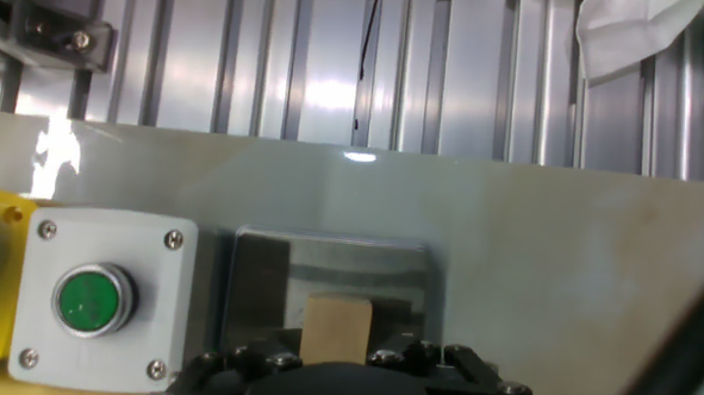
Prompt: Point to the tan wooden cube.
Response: (337, 326)

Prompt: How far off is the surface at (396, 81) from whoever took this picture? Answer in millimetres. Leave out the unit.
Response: 308

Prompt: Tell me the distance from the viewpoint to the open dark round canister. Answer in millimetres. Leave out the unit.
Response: Not found

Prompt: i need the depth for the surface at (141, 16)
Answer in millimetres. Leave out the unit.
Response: 310

